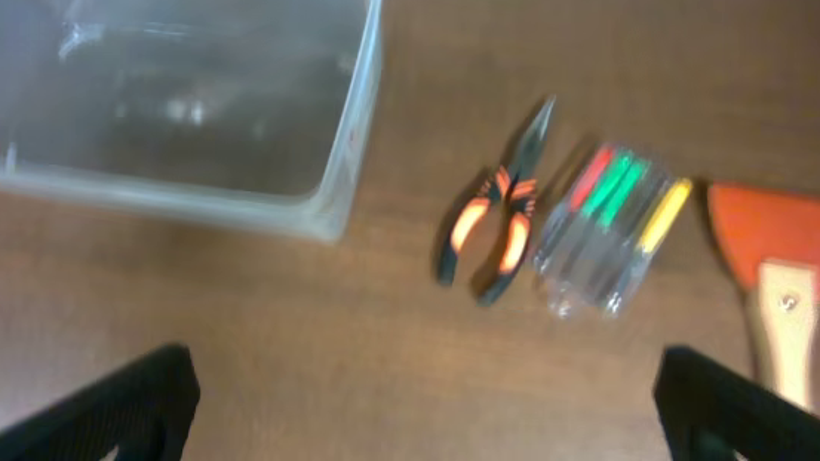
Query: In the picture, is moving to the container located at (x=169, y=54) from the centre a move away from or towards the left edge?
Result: towards
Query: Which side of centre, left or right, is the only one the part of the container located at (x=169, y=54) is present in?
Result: left
